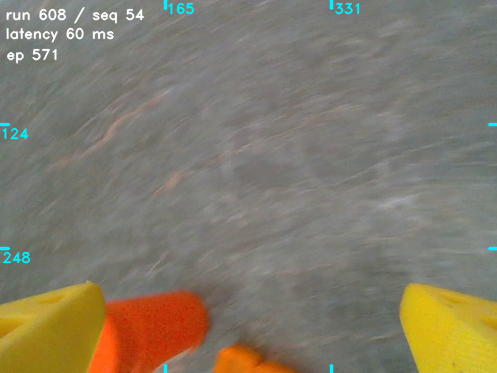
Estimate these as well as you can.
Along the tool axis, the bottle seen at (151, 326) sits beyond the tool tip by 6.7cm.
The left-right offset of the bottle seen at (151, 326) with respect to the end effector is 6.5cm to the left.
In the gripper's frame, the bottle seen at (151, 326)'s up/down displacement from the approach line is 9.6cm down.
